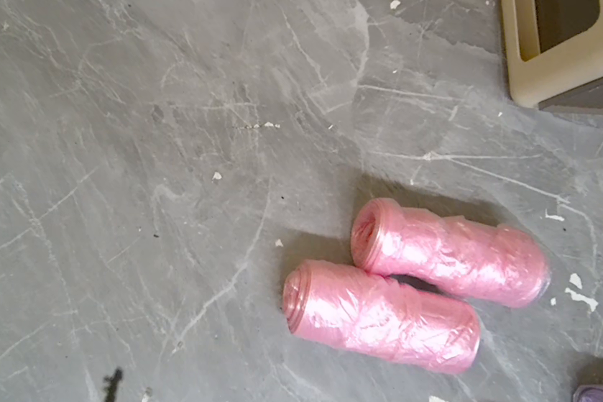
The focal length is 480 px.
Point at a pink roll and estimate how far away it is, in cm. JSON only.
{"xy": [481, 262], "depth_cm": 25.7}
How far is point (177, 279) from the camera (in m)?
0.26
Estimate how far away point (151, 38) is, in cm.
27.8
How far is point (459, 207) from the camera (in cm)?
29.6
